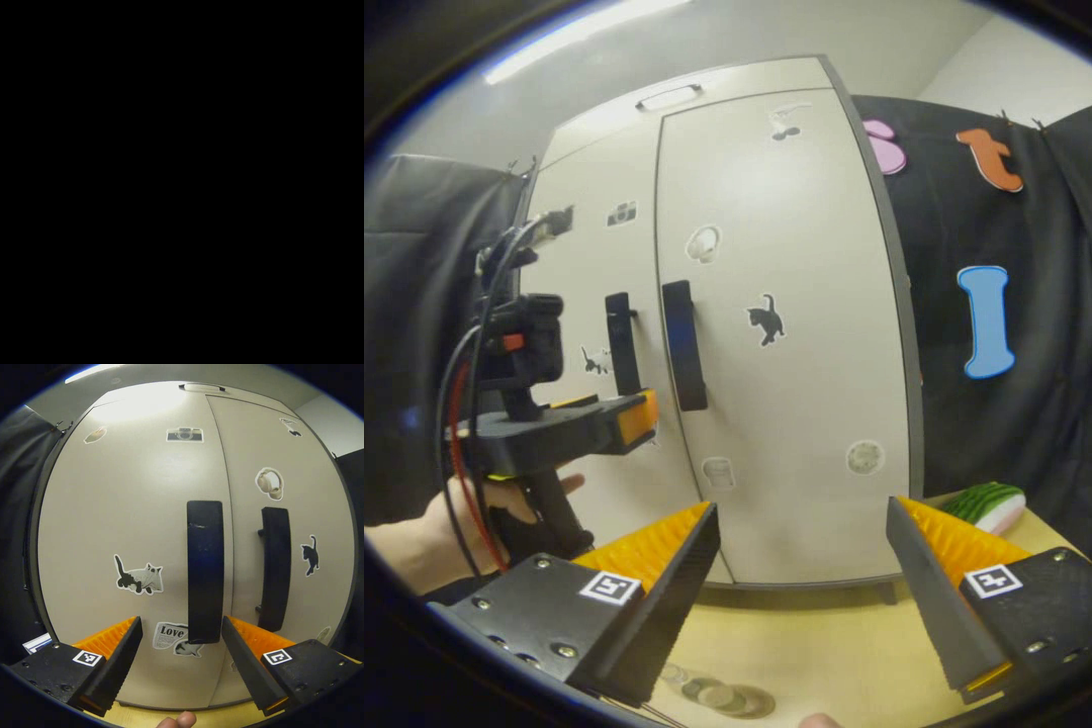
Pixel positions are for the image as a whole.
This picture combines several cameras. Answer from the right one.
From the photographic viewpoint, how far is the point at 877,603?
14.55 inches

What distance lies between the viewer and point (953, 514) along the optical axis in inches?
16.49

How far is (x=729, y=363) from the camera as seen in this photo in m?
0.34

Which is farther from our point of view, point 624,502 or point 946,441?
point 946,441

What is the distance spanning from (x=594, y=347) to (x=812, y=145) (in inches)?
14.89

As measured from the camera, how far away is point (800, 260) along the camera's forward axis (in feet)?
1.01

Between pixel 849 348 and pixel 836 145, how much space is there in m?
0.28

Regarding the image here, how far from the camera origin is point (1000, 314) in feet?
1.79

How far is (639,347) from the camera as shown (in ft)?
1.18

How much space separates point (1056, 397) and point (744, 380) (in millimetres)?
825

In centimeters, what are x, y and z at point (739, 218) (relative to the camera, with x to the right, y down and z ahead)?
(0.5, -18.1, 32.2)

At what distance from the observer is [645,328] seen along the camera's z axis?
1.169 feet

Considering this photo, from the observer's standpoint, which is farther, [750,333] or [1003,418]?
[1003,418]

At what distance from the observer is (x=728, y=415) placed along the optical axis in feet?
1.13

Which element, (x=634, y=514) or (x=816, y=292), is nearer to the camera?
(x=816, y=292)

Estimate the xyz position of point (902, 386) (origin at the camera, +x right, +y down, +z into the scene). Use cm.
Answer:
(17.6, 2.6, 29.3)

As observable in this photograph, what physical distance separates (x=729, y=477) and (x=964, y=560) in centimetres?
30.7

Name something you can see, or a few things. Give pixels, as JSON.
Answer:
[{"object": "yellow tabletop", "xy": [807, 648]}]
